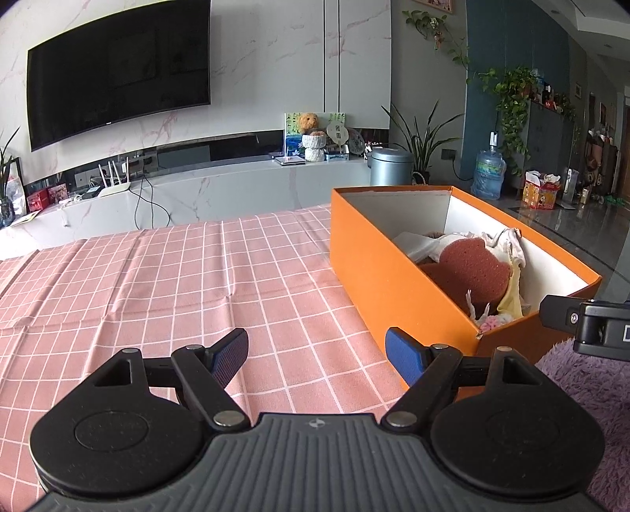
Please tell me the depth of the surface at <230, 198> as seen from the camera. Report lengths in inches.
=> 58.7 in
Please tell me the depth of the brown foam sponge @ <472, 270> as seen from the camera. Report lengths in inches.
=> 9.6 in
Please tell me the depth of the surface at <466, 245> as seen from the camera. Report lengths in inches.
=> 10.2 in
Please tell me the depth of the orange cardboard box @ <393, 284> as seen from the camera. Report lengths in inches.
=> 9.6 in
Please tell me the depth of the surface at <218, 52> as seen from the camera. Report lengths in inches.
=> 50.1 in
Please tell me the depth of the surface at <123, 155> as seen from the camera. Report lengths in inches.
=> 53.9 in
